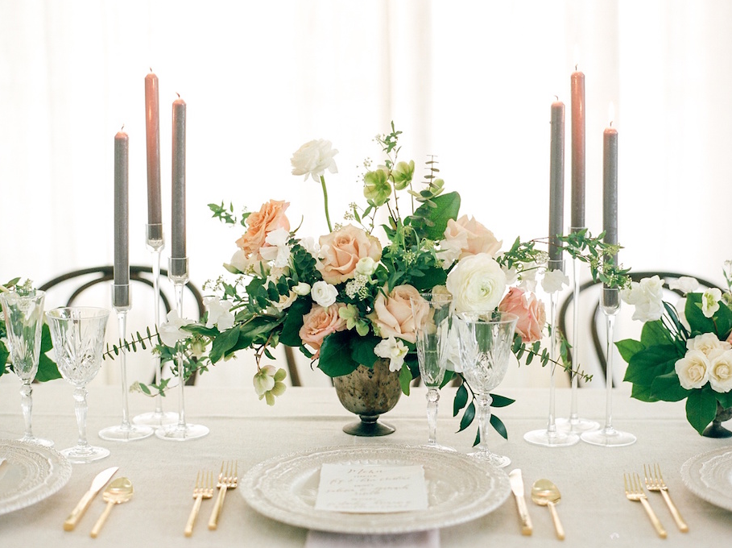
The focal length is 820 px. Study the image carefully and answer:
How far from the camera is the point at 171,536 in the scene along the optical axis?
1006mm

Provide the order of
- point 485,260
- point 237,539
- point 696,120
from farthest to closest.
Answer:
point 696,120 → point 485,260 → point 237,539

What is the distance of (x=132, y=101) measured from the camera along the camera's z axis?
2.71 m

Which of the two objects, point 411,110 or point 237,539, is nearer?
point 237,539

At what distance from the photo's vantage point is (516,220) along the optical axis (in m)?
2.66

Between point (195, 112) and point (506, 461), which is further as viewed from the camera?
point (195, 112)

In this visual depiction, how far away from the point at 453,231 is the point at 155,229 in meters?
0.53

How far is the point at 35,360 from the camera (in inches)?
50.9

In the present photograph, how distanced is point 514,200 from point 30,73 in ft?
5.40

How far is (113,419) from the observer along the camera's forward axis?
1.56m

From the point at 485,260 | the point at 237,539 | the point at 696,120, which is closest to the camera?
the point at 237,539

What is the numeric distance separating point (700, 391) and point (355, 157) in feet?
5.18

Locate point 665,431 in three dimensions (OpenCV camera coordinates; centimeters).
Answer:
(52, 28, 144)

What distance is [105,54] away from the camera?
270 centimetres

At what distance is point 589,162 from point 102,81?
5.27 feet

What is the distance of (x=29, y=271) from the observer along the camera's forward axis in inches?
110

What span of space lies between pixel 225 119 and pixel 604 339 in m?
1.42

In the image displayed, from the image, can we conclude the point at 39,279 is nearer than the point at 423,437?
No

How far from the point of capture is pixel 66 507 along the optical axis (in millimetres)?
1095

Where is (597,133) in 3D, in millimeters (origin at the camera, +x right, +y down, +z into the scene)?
(735, -445, 2601)

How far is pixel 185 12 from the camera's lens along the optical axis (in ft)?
8.77

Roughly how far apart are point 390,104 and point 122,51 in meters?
0.89

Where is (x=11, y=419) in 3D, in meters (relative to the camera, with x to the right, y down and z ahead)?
(-0.66, 0.27, 1.55)
